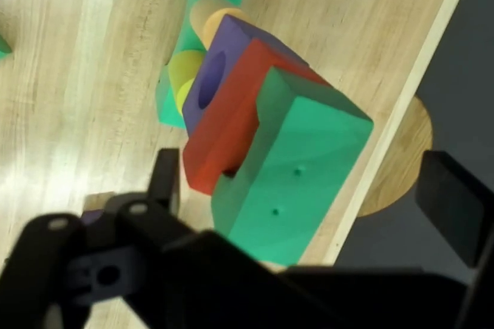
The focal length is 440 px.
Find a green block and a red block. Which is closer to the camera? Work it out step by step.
Green block: at (271, 199), depth ~ 18.1 cm
Red block: at (218, 143), depth ~ 20.7 cm
Depths: 18.1 < 20.7
Closer: green block
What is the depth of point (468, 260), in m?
0.132
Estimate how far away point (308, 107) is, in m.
0.164
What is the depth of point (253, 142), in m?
0.188
